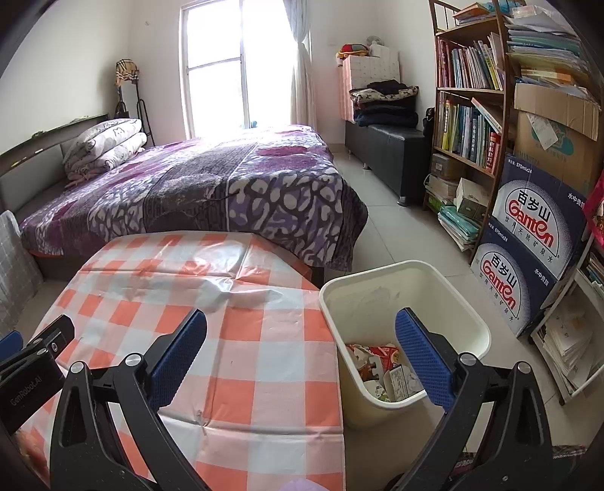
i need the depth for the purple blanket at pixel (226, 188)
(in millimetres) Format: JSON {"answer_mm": 533}
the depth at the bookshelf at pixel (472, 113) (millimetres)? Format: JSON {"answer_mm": 652}
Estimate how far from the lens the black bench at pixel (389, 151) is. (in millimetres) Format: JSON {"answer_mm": 1184}
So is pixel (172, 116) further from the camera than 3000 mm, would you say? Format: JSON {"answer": false}
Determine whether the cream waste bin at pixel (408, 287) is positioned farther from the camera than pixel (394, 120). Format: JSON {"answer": false}
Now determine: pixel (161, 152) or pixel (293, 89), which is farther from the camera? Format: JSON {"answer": "pixel (293, 89)"}
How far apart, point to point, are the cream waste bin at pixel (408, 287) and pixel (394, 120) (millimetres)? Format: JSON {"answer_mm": 1519}
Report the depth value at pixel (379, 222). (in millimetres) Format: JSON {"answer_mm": 1063}
